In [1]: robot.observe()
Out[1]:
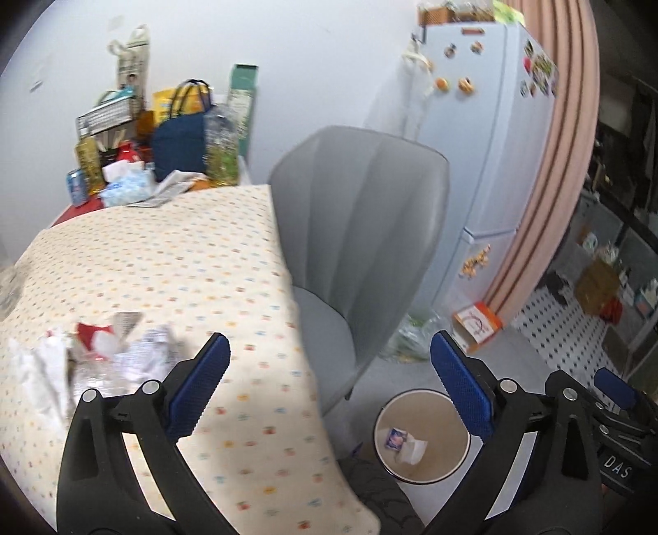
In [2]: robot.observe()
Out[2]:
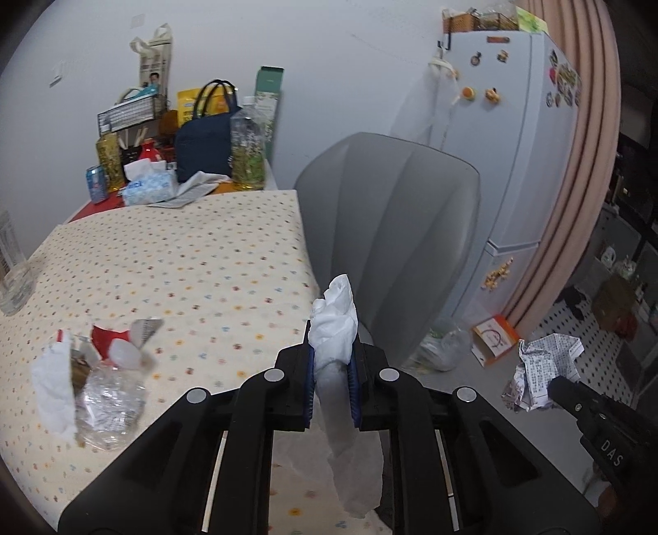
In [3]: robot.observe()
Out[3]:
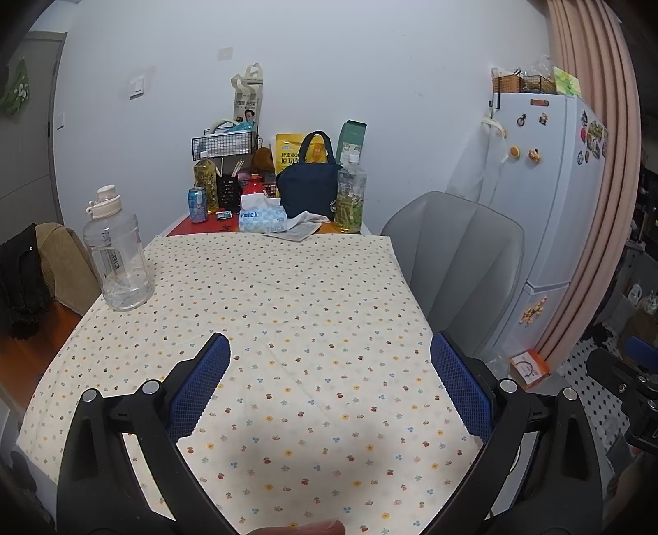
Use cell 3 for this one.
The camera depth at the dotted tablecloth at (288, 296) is 46.2 cm.
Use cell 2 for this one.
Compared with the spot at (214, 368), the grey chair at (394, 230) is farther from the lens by 34.2 cm.
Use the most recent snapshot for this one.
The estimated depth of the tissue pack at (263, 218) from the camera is 68.5 cm.
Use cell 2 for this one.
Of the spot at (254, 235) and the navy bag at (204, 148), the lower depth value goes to the spot at (254, 235).
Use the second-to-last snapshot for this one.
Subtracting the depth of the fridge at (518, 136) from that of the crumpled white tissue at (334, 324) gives -49.0 cm.
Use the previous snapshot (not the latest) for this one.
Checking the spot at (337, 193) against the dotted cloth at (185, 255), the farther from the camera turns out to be the spot at (337, 193).
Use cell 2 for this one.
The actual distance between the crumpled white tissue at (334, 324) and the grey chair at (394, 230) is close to 48.4 cm.
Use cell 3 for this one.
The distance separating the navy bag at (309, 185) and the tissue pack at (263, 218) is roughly 18.9 cm.
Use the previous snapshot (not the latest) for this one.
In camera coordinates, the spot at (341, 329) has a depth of 10.0 cm.
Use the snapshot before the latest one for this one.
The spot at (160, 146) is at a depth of 70.4 cm.
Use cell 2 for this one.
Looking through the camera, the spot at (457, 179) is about 42.6 cm away.
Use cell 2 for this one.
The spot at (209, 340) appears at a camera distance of 23.5 cm.
